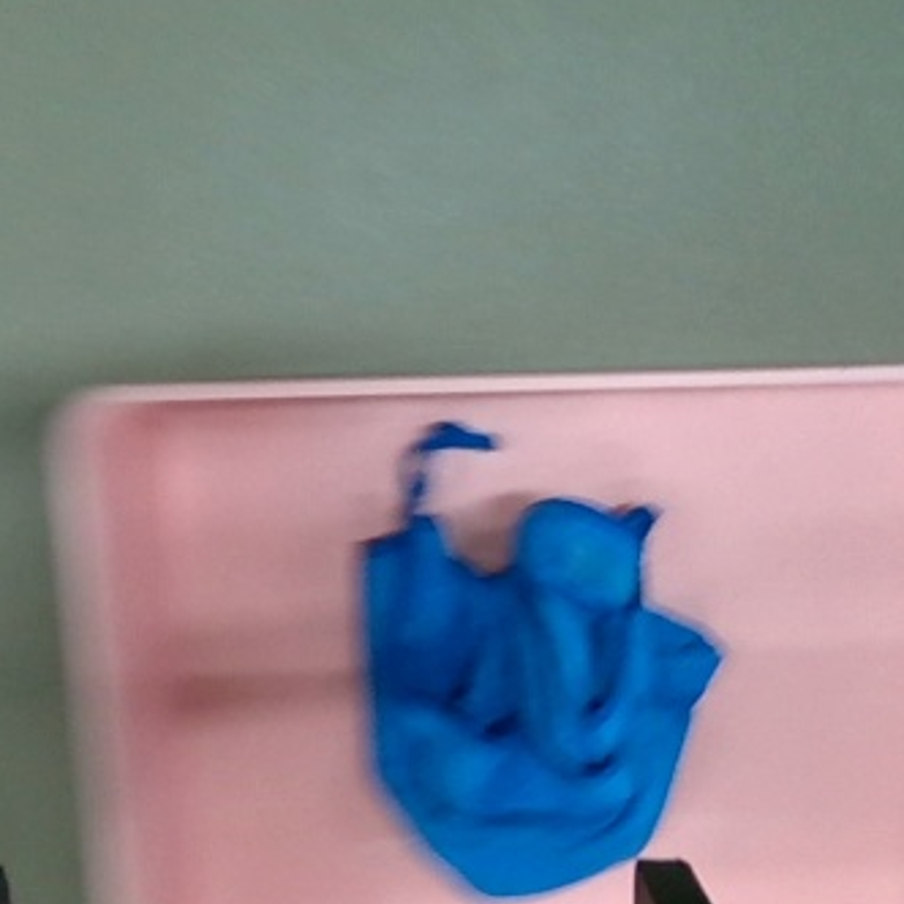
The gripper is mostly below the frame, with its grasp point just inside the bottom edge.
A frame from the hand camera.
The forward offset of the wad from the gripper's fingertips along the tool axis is seventeen centimetres.
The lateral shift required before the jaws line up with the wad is six centimetres to the right.
